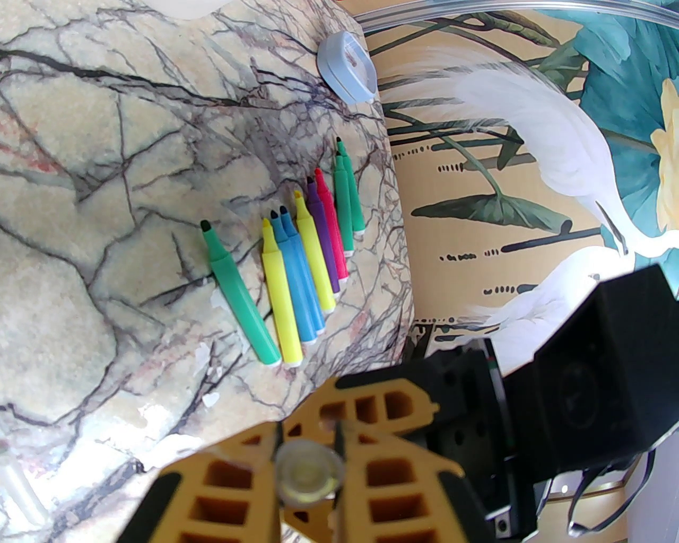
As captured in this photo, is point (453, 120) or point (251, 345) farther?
point (453, 120)

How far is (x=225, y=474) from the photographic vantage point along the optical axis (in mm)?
69

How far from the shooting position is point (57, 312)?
0.426 feet

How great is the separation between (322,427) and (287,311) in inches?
6.55

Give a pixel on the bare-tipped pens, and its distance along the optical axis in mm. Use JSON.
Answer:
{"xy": [297, 275], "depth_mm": 290}

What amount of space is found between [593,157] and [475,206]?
0.306 metres

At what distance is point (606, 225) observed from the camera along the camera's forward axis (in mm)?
533

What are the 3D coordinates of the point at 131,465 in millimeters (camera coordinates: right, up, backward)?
(-97, -113, -150)

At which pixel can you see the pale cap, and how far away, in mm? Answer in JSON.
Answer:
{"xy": [310, 469], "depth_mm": 63}

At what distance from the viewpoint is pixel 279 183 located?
0.990ft

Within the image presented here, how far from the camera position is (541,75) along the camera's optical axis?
20.26 inches

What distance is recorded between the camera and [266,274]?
0.271 meters

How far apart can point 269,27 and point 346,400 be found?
1.122ft

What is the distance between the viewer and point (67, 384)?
5.05 inches

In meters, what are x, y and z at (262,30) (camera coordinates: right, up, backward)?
(-0.045, 0.224, -0.288)

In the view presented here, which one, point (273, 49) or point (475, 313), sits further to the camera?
point (475, 313)

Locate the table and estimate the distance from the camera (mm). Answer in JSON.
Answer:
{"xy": [79, 159], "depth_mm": 142}

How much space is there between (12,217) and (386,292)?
511 millimetres

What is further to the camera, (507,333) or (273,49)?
(507,333)

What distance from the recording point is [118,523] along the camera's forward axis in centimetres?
13.0
